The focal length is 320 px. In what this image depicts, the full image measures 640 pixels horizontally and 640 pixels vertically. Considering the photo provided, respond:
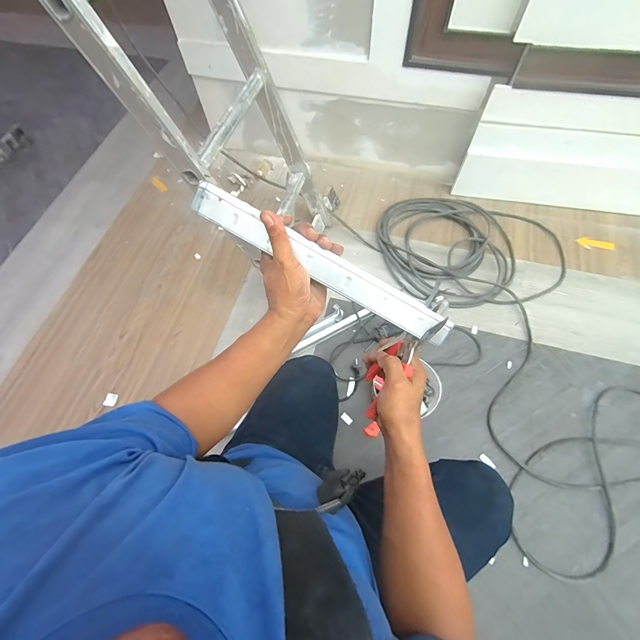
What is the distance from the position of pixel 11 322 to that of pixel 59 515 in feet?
4.321

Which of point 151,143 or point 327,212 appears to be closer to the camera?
point 327,212

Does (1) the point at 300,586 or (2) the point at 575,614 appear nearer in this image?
(1) the point at 300,586

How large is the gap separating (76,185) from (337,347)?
4.126 feet

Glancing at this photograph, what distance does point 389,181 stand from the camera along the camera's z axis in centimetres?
131.6

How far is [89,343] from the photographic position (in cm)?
102.7

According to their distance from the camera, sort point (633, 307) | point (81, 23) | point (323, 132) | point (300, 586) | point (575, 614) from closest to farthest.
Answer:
point (300, 586)
point (81, 23)
point (575, 614)
point (633, 307)
point (323, 132)

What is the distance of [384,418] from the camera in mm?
397

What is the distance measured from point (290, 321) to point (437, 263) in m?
0.835

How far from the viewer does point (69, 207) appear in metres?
1.267

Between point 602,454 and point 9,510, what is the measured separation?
3.791ft

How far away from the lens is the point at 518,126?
996 millimetres

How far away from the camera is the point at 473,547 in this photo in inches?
23.07

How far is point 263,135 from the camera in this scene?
1.309 metres

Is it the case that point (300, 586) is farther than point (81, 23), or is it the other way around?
point (81, 23)

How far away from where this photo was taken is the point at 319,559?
25.9 centimetres

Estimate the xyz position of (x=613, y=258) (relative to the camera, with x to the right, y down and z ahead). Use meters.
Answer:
(0.962, -0.202, 1.065)

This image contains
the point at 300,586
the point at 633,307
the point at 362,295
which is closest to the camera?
the point at 300,586

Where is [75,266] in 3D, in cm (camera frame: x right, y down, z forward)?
(-90.2, -19.6, 120.0)

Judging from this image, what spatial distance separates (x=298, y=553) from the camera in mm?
264

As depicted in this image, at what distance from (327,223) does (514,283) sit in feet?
2.168

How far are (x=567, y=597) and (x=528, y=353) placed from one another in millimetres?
574

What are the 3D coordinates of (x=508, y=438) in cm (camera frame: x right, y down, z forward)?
(52.6, 33.1, 90.7)
